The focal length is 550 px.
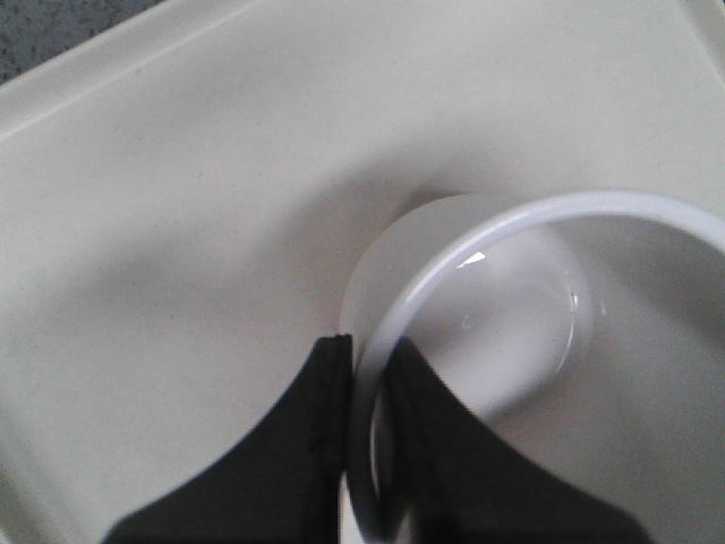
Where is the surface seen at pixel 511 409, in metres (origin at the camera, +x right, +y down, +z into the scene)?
(0.050, 0.055, 0.188)

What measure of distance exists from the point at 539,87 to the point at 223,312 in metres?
0.14

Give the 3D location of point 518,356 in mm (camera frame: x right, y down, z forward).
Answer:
(52, 37, 188)

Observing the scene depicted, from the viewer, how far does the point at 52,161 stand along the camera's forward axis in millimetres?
181

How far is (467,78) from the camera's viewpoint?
20.5 cm

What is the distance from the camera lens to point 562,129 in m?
0.21

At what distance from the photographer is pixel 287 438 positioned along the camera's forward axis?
0.258ft

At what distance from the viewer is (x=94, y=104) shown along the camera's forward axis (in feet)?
0.60

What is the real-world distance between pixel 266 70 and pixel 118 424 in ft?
0.42

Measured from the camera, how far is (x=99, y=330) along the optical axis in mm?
179

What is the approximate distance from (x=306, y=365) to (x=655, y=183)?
171mm

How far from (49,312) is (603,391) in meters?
0.18

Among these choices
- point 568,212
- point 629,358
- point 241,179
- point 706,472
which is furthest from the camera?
point 241,179

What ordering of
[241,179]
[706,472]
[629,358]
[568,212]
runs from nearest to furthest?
[568,212], [706,472], [629,358], [241,179]

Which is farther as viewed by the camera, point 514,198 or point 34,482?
point 514,198

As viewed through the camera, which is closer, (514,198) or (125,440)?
(125,440)

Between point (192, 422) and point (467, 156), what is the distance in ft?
0.43

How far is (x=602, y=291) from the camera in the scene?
0.575 feet

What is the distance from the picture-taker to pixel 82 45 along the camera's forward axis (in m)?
0.18

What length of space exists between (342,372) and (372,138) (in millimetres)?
113

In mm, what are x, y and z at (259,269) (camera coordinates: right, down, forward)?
(-35, 8, 189)

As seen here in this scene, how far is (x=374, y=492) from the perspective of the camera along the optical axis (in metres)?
0.10
